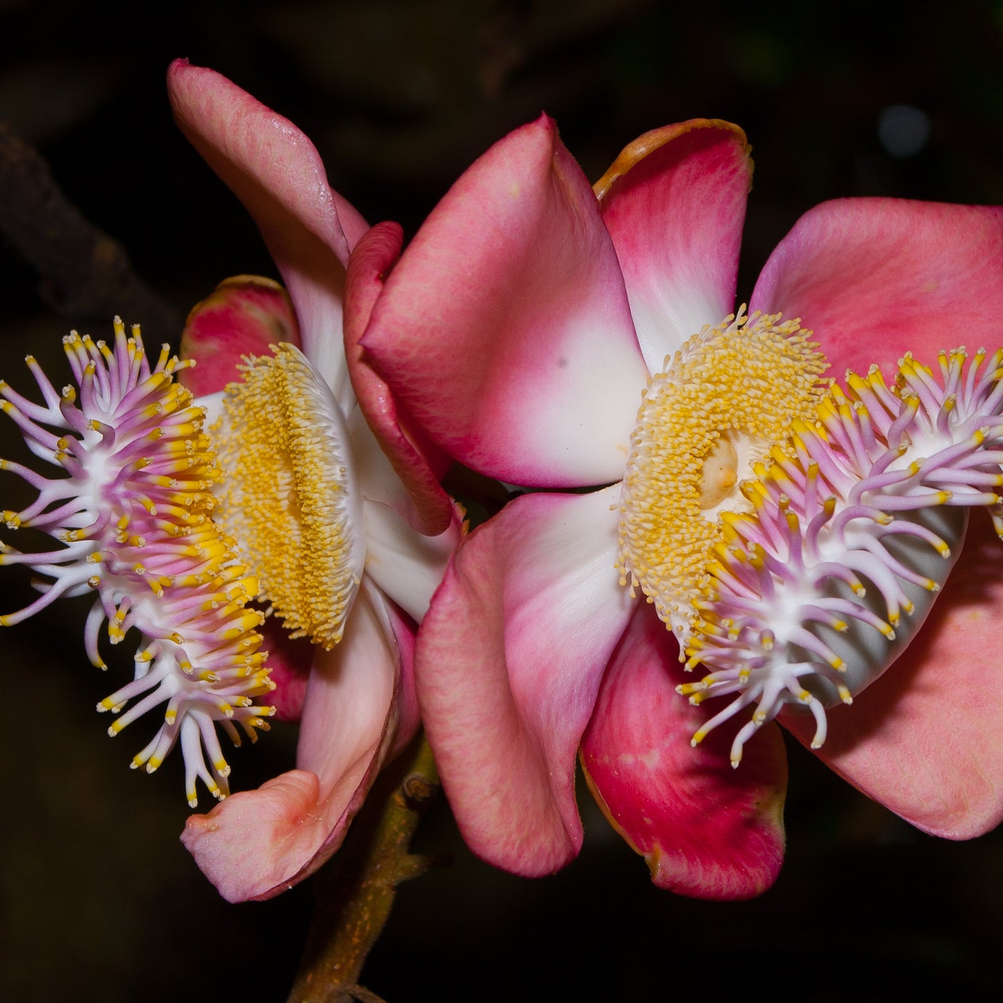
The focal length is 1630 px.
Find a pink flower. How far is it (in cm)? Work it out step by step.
Location: (342, 458)
Opposite edges: (276, 114), (336, 843)
Size in the image = sqrt((336 - 276)^2 + (843 - 114)^2) = 731 px
Physical size: about 8.1 cm
Distance = focal length * physical size / size in the image = 1630 * 8.1 / 731 = 18.1 cm
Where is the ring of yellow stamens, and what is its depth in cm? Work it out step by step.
Location: (707, 449)
Opposite edges: (632, 593), (770, 317)
Size in the image = sqrt((770 - 632)^2 + (593 - 317)^2) = 309 px
Physical size: about 3.3 cm
Distance = focal length * physical size / size in the image = 1630 * 3.3 / 309 = 17.4 cm
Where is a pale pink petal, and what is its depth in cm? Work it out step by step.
Location: (520, 672)
Opposite edges: (496, 865), (545, 494)
Size in the image = sqrt((545 - 496)^2 + (865 - 494)^2) = 374 px
Physical size: about 3.8 cm
Distance = focal length * physical size / size in the image = 1630 * 3.8 / 374 = 16.6 cm
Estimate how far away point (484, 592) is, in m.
0.16
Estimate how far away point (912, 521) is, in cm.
16.5
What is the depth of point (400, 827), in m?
0.19
